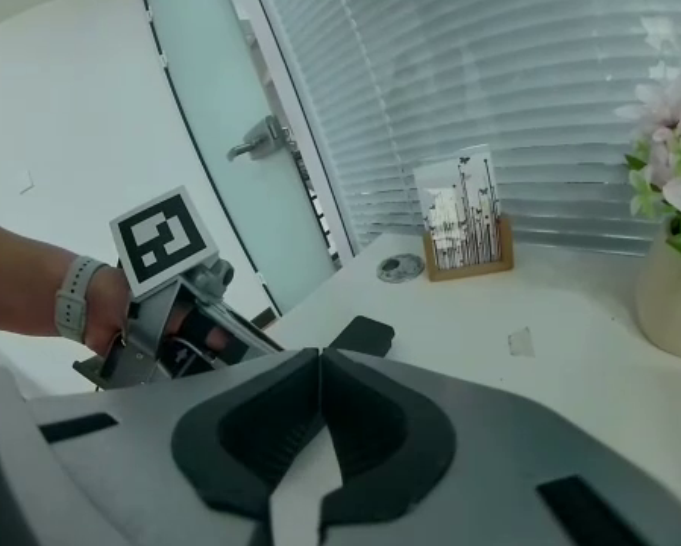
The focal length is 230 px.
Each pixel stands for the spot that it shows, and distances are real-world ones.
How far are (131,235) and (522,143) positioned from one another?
1.324ft

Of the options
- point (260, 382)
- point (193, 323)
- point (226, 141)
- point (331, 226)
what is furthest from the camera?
point (226, 141)

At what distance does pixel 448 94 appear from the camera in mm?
234

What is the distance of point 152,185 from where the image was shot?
0.90m

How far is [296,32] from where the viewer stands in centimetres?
27.9

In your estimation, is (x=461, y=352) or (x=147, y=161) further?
(x=147, y=161)

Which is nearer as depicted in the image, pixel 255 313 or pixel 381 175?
pixel 381 175

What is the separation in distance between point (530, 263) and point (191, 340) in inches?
14.06

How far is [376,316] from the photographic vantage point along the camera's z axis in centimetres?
27.4

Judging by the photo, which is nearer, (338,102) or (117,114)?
(338,102)

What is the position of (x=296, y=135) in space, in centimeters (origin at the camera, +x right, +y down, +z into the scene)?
(-9.0, -28.8, 42.1)

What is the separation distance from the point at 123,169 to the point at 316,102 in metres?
1.14

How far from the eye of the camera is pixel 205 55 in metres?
0.44

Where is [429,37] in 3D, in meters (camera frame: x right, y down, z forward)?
(0.125, -0.292, 0.192)

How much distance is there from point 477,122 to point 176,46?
3.837 feet

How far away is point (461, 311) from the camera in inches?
9.29

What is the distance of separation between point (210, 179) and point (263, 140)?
0.84 meters

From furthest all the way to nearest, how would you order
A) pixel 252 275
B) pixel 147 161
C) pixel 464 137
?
pixel 252 275
pixel 147 161
pixel 464 137

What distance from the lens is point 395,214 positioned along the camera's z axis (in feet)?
1.39

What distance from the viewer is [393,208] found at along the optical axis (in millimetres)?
417

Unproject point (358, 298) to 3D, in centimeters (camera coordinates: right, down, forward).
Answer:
(2.5, 3.4, 31.3)

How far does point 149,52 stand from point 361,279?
1604 mm

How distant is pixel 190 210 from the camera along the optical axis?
0.444 feet
